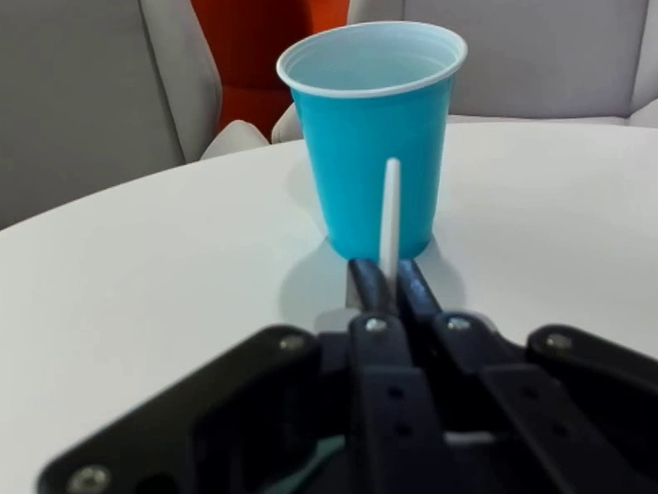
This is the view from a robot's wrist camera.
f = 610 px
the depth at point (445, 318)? 13.5 cm.
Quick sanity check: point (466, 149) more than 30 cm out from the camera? Yep.
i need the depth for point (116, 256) 39.1 cm.
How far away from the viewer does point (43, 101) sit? 89.8 cm.
